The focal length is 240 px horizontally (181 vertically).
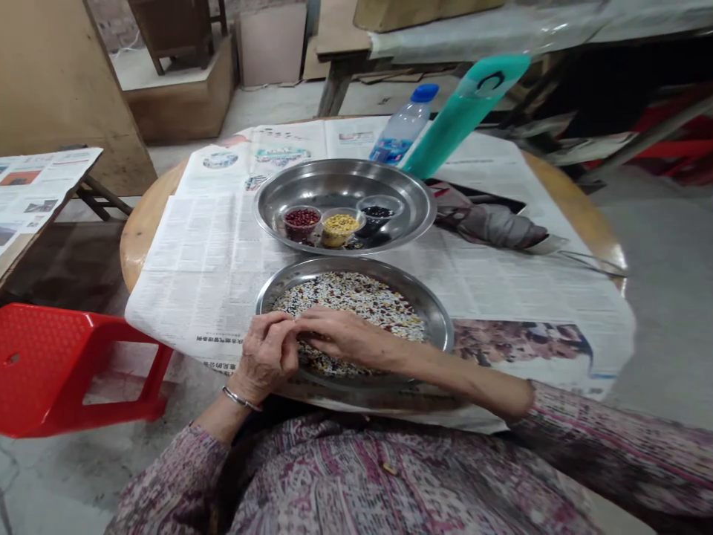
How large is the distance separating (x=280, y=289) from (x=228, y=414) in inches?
9.33

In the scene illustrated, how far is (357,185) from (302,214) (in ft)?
0.386

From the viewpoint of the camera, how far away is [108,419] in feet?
1.132

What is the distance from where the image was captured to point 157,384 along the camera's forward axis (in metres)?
0.542

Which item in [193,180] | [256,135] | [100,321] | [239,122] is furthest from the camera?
[239,122]

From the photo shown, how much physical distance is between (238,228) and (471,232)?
0.393m

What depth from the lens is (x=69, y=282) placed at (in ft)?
2.199

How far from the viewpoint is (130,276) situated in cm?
32.2

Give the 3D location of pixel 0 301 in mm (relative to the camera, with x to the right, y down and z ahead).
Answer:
(-1076, 148, 337)

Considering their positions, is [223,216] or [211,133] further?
[211,133]

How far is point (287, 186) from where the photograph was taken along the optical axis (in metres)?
0.462

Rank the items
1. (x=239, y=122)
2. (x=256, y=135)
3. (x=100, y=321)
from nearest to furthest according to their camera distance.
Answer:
(x=100, y=321) → (x=256, y=135) → (x=239, y=122)

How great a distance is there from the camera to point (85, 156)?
53.5 centimetres

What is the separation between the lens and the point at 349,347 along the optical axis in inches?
11.54

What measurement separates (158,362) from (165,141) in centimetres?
187.5

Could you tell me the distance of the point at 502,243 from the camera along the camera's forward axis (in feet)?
1.812

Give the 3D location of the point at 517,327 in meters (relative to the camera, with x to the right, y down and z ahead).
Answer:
(0.197, 0.113, 0.488)

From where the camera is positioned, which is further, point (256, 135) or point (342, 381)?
point (256, 135)

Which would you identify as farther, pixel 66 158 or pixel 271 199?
pixel 66 158

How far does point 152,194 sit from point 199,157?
7.71 inches

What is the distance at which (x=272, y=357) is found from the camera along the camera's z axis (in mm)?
265

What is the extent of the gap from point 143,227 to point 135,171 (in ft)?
3.354

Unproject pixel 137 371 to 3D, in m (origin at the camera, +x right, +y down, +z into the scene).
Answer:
(-0.715, 0.516, 0.610)
